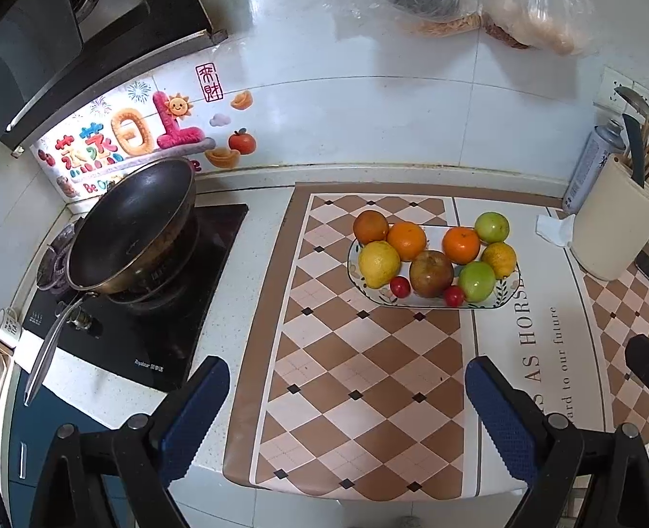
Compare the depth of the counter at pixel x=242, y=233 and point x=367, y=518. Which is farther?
point x=367, y=518
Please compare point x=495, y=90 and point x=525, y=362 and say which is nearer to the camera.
point x=525, y=362
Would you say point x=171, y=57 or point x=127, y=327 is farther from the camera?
point x=127, y=327
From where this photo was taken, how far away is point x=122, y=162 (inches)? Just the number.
24.3
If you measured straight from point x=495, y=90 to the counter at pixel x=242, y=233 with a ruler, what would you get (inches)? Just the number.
21.4
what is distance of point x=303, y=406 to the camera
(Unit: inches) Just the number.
14.1
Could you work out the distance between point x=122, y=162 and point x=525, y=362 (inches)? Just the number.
38.0
